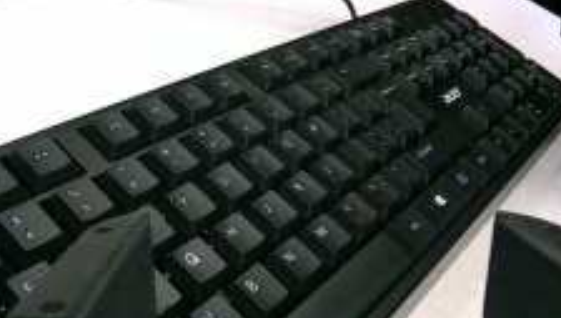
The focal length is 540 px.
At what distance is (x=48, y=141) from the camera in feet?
0.591

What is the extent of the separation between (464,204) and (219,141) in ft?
0.361

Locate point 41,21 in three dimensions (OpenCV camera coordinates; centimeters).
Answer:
(-11.5, -6.6, 26.5)

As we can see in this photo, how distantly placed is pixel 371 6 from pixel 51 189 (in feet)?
0.940

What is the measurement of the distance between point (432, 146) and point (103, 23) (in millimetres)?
174

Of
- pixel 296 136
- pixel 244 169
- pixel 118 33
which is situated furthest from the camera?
pixel 118 33

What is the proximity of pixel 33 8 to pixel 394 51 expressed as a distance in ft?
0.621

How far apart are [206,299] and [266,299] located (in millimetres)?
18

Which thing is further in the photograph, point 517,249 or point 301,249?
point 301,249

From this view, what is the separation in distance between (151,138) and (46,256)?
0.206 feet

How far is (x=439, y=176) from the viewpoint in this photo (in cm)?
25.1

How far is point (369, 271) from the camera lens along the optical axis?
188mm

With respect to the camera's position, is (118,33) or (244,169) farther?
(118,33)

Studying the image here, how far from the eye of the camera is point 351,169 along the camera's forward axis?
0.228m

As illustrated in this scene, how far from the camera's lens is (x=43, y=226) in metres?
0.156

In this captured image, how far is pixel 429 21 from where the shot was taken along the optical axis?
364 millimetres

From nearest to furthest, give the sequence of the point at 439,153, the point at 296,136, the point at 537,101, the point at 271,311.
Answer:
the point at 271,311 → the point at 296,136 → the point at 439,153 → the point at 537,101

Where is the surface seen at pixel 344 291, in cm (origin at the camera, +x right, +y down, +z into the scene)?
(2.1, 4.5, 17.9)

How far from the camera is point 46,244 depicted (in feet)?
0.500

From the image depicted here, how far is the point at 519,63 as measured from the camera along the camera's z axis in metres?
0.370

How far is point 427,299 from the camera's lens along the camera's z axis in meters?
0.213

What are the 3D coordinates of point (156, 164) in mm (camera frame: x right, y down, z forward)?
(-43, 2, 191)

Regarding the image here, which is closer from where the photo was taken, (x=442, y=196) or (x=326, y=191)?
(x=326, y=191)
